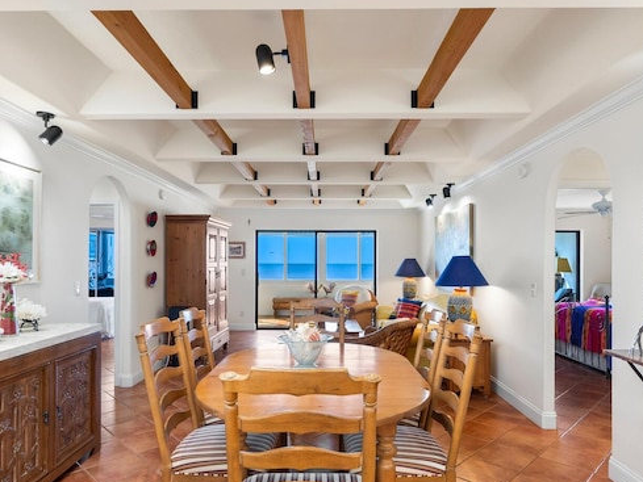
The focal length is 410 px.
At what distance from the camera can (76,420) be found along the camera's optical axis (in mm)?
2567

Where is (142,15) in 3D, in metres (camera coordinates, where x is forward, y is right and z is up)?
(2.22, -0.96, 1.21)

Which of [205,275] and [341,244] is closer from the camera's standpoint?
[205,275]

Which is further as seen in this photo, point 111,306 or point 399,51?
point 111,306

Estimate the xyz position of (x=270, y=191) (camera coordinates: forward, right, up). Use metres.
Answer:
(6.54, -0.83, 0.79)

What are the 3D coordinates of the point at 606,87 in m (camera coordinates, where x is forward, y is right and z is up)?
(2.42, 1.65, 0.89)

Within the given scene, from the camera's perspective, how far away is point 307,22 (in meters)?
2.32

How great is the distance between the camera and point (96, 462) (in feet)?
8.75

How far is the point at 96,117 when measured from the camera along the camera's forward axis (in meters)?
2.84

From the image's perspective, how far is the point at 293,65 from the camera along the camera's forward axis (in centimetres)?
221

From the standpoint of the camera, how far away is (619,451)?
2469mm

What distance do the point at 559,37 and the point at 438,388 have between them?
2084 millimetres

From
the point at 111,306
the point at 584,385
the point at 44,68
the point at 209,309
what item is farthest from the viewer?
the point at 111,306

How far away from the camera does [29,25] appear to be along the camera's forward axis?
2.22 m

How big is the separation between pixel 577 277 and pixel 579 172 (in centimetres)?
394

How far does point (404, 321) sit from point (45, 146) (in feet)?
10.4

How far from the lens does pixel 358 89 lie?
2819mm

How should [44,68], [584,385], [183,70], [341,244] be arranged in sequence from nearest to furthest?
[44,68], [183,70], [584,385], [341,244]

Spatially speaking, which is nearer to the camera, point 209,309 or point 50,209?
point 50,209

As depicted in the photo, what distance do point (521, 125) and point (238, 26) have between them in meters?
2.11

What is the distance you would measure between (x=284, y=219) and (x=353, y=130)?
424 cm

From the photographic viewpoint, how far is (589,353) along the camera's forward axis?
5091 millimetres

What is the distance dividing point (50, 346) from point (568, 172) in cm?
526
